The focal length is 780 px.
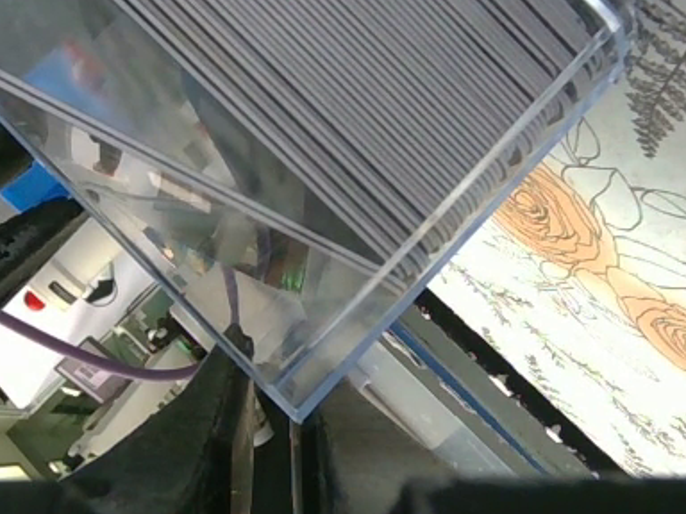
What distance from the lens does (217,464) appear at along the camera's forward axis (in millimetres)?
79

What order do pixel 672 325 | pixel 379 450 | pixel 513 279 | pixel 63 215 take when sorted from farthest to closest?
pixel 513 279
pixel 672 325
pixel 63 215
pixel 379 450

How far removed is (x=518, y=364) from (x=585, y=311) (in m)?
0.082

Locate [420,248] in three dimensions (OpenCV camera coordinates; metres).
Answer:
(0.009, -0.001, 0.090)

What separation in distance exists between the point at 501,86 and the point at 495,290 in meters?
0.134

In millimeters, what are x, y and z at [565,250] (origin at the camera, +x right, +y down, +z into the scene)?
(46, -1, 164)

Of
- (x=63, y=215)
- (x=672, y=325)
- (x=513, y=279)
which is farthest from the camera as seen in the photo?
(x=513, y=279)

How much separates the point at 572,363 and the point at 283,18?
0.523ft

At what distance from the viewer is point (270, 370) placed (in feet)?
0.299

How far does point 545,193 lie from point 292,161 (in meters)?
0.078

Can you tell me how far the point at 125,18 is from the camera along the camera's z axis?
87 millimetres

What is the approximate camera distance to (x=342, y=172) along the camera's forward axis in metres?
0.088

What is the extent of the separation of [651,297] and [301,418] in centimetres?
8.6

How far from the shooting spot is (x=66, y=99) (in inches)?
3.38

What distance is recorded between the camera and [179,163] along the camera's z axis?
0.087 meters

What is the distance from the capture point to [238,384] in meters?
0.108

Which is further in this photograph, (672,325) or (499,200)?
(672,325)

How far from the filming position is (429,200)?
89 millimetres

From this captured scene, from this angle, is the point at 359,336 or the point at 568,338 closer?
the point at 359,336

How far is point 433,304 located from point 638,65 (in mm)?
194

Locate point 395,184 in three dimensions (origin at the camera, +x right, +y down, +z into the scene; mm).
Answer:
(6, -8, 88)

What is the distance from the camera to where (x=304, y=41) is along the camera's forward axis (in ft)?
0.288
